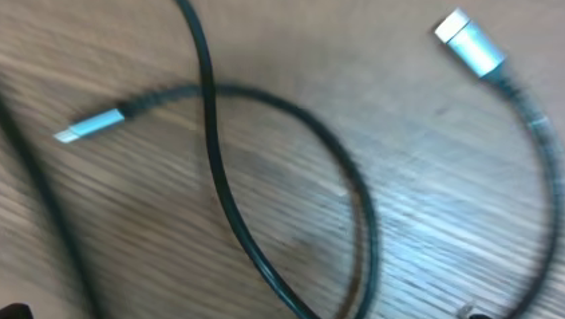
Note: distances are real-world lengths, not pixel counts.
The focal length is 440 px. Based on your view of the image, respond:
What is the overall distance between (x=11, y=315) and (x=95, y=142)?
0.12 meters

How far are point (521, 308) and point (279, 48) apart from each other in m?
0.15

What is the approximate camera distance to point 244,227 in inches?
7.26

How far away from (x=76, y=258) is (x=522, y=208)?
0.19 m

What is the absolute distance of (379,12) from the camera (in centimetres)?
19.9

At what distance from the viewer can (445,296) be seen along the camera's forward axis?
184mm

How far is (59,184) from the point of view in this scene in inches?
7.34

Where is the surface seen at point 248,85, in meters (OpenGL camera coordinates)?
(-0.015, 0.033, -0.193)

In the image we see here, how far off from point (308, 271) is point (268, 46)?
0.10 meters

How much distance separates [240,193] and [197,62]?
2.43 inches

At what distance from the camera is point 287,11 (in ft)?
0.65

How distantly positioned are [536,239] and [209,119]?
14.8cm

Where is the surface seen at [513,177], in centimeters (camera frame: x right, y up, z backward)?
(9.8, -0.8, -19.1)

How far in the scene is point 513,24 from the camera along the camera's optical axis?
0.20 meters

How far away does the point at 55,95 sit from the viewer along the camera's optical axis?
0.19 m

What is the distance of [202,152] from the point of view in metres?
0.19

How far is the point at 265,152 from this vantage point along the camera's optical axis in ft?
0.62

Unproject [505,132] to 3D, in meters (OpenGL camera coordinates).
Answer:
(0.095, 0.012, -0.193)
